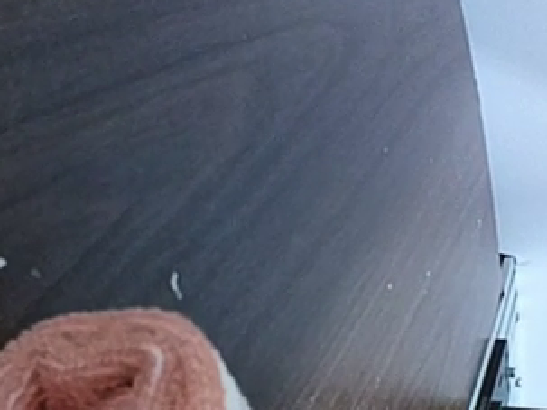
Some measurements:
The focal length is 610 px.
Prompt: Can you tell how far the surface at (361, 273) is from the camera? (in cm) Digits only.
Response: 23.9

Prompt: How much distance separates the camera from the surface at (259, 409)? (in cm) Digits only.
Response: 16.7

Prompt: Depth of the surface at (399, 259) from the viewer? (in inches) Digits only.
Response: 11.0

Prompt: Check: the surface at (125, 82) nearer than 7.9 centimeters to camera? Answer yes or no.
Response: No.

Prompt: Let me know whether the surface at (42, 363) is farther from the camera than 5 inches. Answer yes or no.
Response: No.

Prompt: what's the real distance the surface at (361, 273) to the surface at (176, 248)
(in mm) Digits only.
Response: 115

